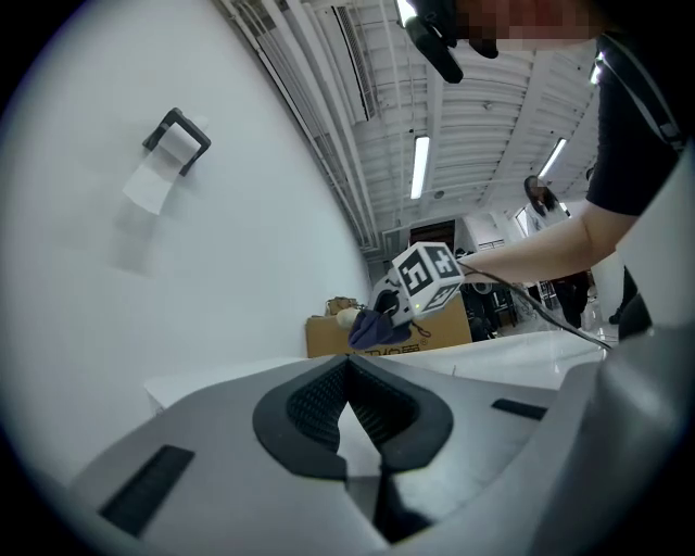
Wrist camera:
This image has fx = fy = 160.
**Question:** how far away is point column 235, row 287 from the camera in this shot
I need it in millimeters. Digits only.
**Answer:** 486

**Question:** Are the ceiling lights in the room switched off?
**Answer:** No, the ceiling lights are on.

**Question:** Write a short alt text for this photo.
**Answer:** Fisheye view past a gripper's jaws of a person's arm reaching out with a marker-covered cube device near a white wall.

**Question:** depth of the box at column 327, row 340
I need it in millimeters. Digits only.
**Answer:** 789

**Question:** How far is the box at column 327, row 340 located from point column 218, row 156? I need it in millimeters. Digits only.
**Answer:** 932

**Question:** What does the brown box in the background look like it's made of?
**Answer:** It looks like cardboard.

